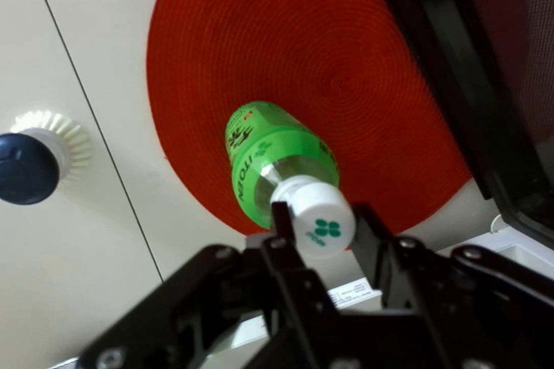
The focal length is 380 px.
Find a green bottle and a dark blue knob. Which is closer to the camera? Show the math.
Green bottle: pixel (284, 164), depth ≈ 20.9 cm
Dark blue knob: pixel (17, 164), depth ≈ 28.2 cm
Compare the depths: 20.9 < 28.2
Answer: green bottle
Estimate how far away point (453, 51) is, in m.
0.30
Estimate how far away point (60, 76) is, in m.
0.34
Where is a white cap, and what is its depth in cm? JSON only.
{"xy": [320, 209], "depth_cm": 16.2}
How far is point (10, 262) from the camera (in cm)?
39.0
